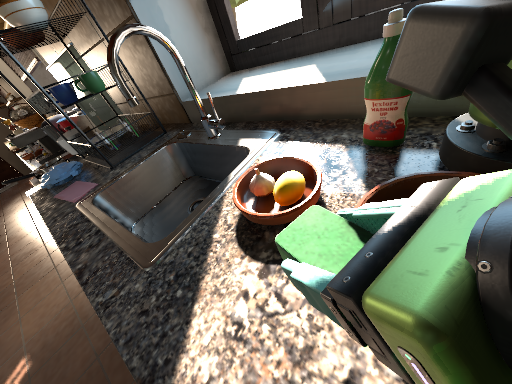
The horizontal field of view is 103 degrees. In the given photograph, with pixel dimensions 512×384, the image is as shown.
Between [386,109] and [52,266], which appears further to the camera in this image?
[52,266]

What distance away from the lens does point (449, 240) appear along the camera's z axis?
78 millimetres

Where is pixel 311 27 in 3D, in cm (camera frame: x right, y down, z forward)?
(21.5, -63.7, 78.7)

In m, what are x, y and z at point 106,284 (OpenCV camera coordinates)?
(-0.280, 0.174, 0.381)

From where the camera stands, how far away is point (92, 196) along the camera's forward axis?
0.70 meters

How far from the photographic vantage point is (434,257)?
0.249ft

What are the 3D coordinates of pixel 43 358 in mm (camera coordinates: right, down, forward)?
(-1412, 1106, 1349)

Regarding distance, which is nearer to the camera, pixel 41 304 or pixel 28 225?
pixel 41 304

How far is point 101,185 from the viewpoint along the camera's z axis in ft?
2.47

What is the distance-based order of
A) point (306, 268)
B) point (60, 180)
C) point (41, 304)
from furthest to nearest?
1. point (41, 304)
2. point (60, 180)
3. point (306, 268)

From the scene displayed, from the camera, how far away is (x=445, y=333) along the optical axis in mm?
58

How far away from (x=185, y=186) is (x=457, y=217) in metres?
0.91

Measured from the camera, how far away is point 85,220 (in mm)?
591

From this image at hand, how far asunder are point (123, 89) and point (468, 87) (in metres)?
0.63

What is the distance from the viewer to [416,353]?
66mm

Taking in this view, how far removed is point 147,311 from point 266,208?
25.4cm

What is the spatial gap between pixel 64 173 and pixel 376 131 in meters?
1.16

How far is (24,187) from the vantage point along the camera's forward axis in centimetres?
461.7

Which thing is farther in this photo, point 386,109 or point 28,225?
point 28,225

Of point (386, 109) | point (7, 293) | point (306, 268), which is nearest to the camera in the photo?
point (306, 268)

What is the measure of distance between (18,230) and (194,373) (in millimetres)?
4395

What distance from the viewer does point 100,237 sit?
50.2 centimetres

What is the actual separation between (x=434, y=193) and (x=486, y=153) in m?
0.28
